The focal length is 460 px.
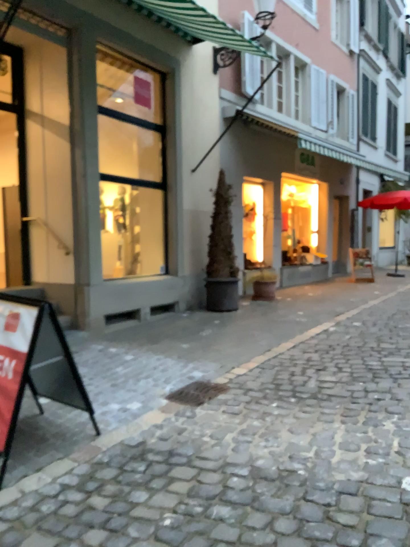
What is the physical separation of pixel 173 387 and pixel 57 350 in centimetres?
105

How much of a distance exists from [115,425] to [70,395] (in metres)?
0.48

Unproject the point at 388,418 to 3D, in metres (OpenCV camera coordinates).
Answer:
(1.25, 1.02, 3.12)

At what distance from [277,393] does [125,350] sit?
6.23 feet

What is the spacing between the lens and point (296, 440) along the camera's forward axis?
2887 mm

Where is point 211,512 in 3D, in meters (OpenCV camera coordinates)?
(0.03, 1.15, 2.16)

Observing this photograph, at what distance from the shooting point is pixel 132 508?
2268 millimetres

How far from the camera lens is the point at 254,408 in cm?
349

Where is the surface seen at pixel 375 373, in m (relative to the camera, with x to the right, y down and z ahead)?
(1.51, 0.94, 4.05)

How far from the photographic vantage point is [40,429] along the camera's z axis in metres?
3.19

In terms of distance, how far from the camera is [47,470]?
2711mm

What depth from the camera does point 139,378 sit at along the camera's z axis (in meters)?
4.17

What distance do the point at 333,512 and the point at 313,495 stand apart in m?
0.16

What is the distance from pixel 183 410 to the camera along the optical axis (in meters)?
3.48

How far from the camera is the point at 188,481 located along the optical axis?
2480mm

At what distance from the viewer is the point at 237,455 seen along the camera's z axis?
2.73 m
